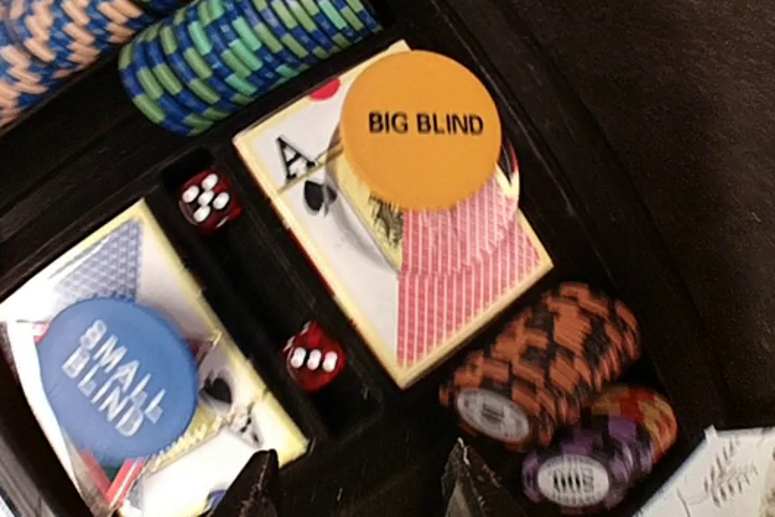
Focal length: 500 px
Operator: What's the straight-line gap from fingertip to the orange disc @ [421, 123] in metres?
Robot: about 0.093 m
Operator: Is the blue disc @ [117, 368] on the left or right of the gripper as seen in the photo?
Robot: left
Operator: What is the projected distance from the fingertips to the blue disc @ [117, 368] along the approach direction in metres?
Robot: about 0.029 m
